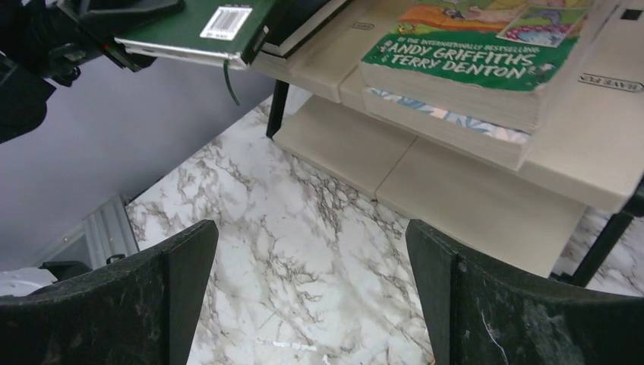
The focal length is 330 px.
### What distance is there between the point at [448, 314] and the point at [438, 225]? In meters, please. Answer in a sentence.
Measured point to point, the point at [448, 314] and the point at [438, 225] are 0.345 meters apart.

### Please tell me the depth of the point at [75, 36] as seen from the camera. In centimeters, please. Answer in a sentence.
The point at [75, 36] is at a depth of 30.4 centimeters.

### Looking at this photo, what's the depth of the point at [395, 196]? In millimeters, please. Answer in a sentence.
Seen from the camera, the point at [395, 196] lies at a depth of 466 millimeters.

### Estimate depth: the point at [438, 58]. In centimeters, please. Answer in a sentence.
The z-distance from the camera to the point at [438, 58] is 22.3 centimeters.

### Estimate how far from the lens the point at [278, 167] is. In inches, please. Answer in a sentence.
Looking through the camera, the point at [278, 167] is about 23.5 inches away.

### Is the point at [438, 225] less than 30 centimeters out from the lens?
No.

